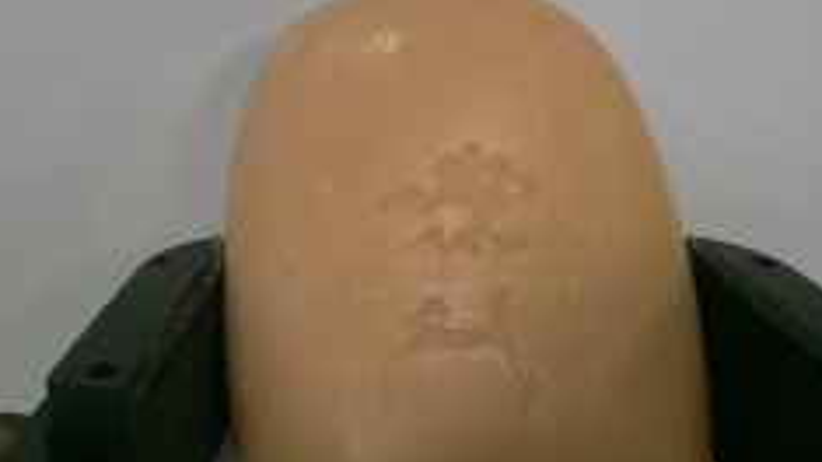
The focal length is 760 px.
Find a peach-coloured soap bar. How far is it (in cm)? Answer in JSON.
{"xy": [470, 400], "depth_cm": 7.4}
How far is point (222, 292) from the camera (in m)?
0.09
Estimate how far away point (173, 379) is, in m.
0.07
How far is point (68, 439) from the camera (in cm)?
6.6
